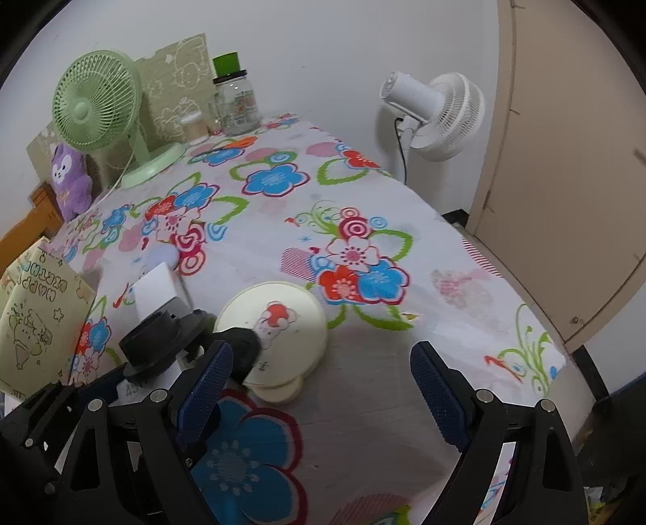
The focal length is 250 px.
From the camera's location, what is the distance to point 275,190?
0.262 m

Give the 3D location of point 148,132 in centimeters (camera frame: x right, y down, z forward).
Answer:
(-43.6, -36.5, 43.4)

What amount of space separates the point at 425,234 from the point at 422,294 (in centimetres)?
6.3

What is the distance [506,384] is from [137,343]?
0.210m

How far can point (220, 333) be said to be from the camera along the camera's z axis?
0.450 feet

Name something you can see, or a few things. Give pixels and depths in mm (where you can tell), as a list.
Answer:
- purple plush [70, 181]
- white fan [435, 112]: 486 mm
- cream round cartoon-face lid [277, 322]: 148 mm

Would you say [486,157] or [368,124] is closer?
[368,124]

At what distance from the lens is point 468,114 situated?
409 millimetres

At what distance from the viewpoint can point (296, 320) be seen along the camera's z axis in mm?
148

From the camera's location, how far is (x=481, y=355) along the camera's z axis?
0.406 feet

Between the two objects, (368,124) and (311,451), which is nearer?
(311,451)

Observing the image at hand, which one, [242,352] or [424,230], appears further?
[424,230]

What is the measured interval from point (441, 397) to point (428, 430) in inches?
1.86

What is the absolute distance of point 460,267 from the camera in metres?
0.170

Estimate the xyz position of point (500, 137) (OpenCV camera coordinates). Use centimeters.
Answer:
(76.7, -59.4, 72.6)

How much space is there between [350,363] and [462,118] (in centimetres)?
58.9

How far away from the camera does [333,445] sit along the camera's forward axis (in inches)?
4.20

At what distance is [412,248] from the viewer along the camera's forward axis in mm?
186
